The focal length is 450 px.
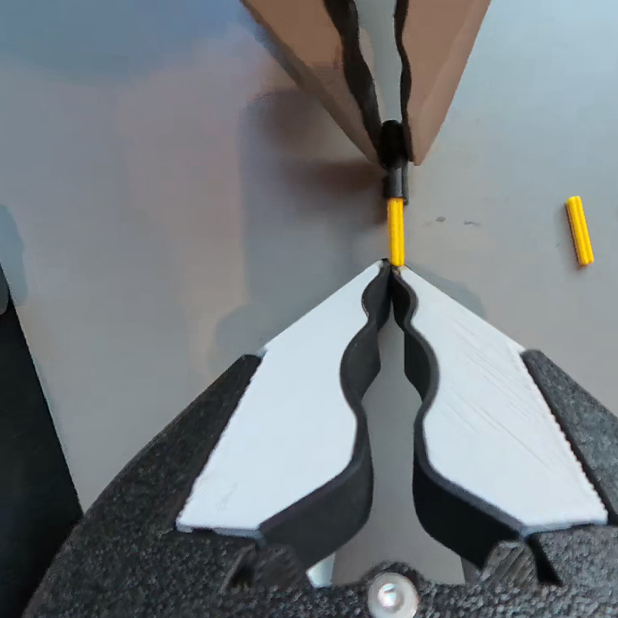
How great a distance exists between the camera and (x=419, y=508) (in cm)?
7.7

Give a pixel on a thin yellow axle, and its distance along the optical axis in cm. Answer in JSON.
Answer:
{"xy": [396, 231], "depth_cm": 14.0}

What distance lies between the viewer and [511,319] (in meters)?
0.147

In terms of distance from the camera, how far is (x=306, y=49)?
0.369ft

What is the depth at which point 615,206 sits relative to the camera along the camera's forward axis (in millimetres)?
141

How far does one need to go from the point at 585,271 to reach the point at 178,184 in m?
0.143

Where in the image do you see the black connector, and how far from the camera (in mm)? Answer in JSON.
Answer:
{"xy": [394, 170], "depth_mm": 138}

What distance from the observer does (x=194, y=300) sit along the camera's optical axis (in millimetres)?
162

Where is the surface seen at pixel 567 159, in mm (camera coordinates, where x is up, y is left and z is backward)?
(52, -91, -142)

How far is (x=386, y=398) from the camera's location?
15.5 centimetres

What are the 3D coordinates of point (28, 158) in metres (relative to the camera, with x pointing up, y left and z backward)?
(0.049, 0.088, -0.167)

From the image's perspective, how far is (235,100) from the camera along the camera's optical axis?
0.517 feet

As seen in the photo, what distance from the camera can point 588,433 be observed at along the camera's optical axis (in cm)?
7.0
